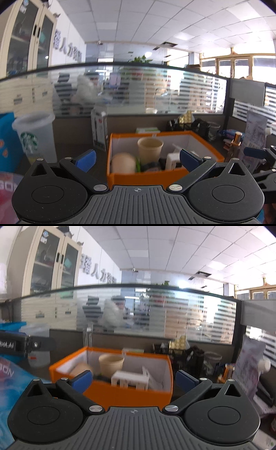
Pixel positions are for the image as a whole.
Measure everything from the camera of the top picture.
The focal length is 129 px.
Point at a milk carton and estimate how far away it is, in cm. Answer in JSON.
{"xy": [99, 128], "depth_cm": 46.6}
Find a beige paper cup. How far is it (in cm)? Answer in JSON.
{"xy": [150, 150], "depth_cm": 33.8}
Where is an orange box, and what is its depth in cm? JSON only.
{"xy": [146, 177], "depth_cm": 22.7}
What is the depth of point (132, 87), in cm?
50.9
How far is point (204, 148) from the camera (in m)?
0.356
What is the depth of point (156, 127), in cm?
56.6
